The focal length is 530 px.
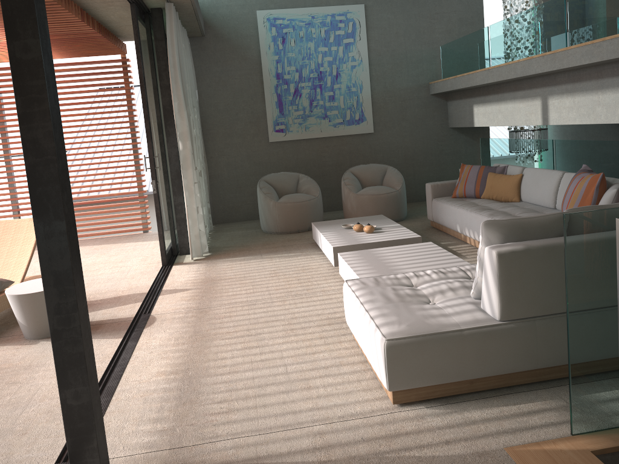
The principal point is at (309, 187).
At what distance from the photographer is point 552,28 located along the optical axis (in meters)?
5.72

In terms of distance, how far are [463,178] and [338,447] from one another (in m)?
4.61

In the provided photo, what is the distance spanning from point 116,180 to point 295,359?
9.28m

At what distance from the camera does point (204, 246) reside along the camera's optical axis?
6416mm

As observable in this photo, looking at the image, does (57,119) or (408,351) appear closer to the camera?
(57,119)

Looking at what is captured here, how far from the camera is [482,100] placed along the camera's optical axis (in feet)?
25.2

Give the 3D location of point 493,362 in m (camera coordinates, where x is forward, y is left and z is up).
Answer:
(2.67, -0.92, -0.88)

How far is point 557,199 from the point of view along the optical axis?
525 cm

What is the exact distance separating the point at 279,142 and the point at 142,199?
235 centimetres

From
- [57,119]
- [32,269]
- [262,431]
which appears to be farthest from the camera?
[32,269]

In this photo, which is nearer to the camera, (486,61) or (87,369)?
(87,369)

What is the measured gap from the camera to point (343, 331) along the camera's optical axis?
146 inches

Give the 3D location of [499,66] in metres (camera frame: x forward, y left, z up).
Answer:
(6.51, -2.32, 1.47)

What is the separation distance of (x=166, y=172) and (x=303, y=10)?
364 cm

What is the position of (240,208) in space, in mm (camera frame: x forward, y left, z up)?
(8616, 1116, -348)

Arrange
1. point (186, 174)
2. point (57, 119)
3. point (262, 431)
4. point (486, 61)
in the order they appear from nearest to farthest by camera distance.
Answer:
point (57, 119)
point (262, 431)
point (186, 174)
point (486, 61)

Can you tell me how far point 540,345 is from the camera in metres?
2.70

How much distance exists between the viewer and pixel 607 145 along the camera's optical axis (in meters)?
5.92

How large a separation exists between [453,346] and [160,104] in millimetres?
5084

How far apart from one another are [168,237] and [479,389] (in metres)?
4.70

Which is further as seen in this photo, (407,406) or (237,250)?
(237,250)

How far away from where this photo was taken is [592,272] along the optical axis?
2.25 m

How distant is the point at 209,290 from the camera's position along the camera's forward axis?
4.97 m
